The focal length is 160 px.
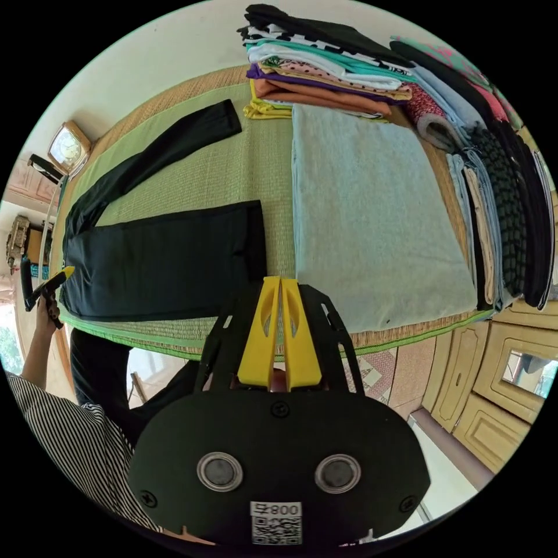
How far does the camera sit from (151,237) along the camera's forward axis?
0.21m

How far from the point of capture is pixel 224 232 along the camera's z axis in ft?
0.65

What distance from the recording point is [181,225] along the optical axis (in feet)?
0.66

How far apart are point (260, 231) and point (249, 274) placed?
56mm

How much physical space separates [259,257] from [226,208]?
84 millimetres

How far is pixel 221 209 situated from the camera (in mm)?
199

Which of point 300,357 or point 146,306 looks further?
point 146,306

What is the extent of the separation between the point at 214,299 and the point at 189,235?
0.316 ft

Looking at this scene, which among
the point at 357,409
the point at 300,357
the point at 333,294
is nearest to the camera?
the point at 357,409

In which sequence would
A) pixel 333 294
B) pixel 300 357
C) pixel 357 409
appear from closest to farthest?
1. pixel 357 409
2. pixel 300 357
3. pixel 333 294

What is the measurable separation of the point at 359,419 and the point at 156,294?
0.889 ft

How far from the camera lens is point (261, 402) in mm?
46

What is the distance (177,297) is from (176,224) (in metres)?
0.11

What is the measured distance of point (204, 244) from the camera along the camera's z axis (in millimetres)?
198

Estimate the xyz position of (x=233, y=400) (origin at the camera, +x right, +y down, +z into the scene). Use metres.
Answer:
(-0.016, 0.039, 0.046)

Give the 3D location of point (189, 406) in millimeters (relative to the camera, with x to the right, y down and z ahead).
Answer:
(-32, 42, 42)

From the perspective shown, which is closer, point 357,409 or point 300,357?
point 357,409

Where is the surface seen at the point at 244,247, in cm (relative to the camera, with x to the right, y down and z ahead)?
(-4.4, -4.6, 19.4)

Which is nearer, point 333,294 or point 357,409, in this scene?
point 357,409

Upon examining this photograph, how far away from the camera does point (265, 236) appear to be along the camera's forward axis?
0.20 metres

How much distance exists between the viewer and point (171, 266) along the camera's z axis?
20.0cm

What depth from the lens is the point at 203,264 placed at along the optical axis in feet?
0.65

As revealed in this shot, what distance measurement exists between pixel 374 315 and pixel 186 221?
0.938 ft
